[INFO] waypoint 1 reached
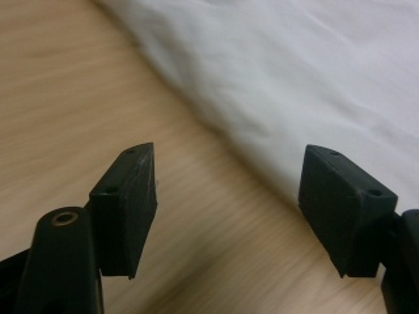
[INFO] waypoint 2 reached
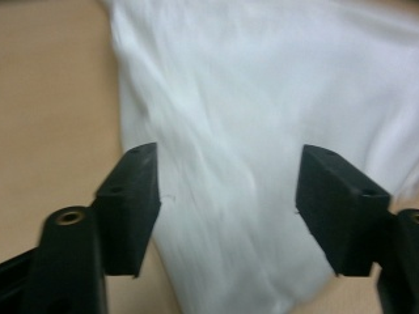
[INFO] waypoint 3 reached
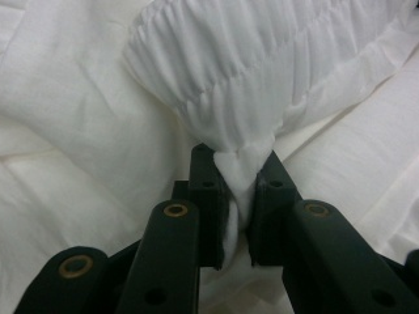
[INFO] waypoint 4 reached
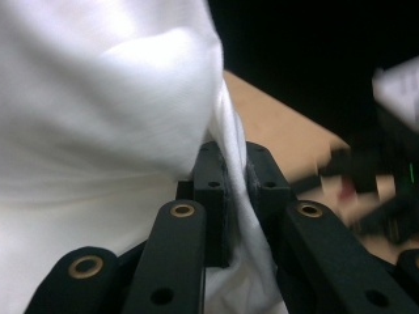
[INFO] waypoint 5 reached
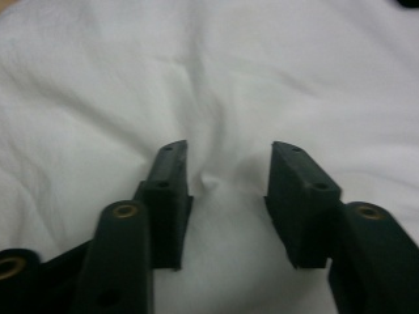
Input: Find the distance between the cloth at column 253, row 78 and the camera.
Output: 17.6 cm.
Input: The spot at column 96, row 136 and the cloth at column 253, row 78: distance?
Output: 9.9 cm.
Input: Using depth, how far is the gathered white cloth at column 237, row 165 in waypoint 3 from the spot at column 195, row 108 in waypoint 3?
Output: 2.3 cm.
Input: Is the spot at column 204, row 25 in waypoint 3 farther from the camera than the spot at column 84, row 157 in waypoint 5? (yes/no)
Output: No.
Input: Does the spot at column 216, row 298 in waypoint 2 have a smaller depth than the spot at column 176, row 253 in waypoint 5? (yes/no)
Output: No.
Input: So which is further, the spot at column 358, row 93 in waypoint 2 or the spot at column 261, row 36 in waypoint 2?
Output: The spot at column 261, row 36 in waypoint 2.
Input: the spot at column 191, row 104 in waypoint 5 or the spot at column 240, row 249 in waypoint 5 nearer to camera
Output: The spot at column 240, row 249 in waypoint 5.
